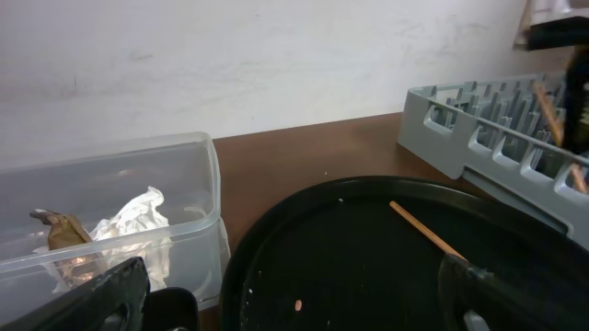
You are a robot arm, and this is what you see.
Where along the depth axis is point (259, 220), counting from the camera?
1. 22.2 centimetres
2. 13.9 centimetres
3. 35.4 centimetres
3
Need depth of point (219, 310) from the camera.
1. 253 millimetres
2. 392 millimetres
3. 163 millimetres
1
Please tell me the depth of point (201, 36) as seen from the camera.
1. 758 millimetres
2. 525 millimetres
2
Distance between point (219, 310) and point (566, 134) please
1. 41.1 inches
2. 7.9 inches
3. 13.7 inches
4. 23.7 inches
3
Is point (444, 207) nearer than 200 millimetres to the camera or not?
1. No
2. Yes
1
